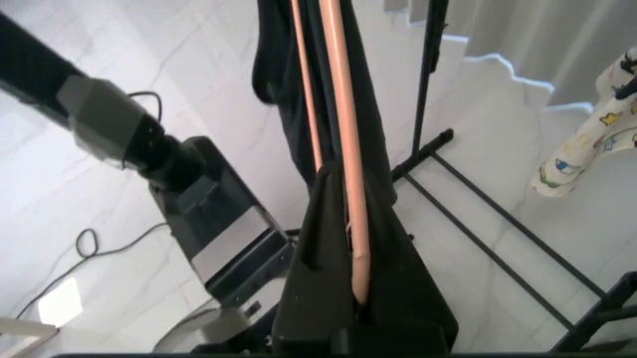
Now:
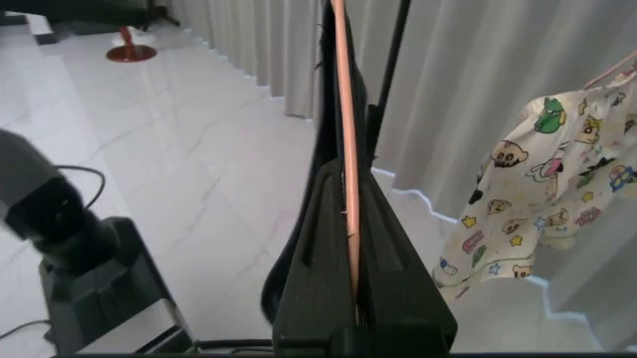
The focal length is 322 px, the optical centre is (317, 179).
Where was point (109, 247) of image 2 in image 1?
[197, 165]
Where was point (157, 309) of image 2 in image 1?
[251, 215]
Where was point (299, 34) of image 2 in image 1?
out of view
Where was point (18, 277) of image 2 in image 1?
[136, 191]
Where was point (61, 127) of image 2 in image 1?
[121, 52]
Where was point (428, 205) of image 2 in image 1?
[510, 70]
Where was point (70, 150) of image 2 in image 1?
[136, 73]
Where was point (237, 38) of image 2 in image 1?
out of view
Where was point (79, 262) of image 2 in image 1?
[177, 182]
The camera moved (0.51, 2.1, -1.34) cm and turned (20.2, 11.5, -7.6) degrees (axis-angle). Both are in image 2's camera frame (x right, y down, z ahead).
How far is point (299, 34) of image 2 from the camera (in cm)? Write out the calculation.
Match in image 1: out of view, so can't triangulate
Estimated depth ≈ 187.0 cm
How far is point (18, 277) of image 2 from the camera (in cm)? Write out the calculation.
Match in image 1: (136, 191)
Lens distortion: too large to triangulate
Estimated depth ≈ 112.3 cm
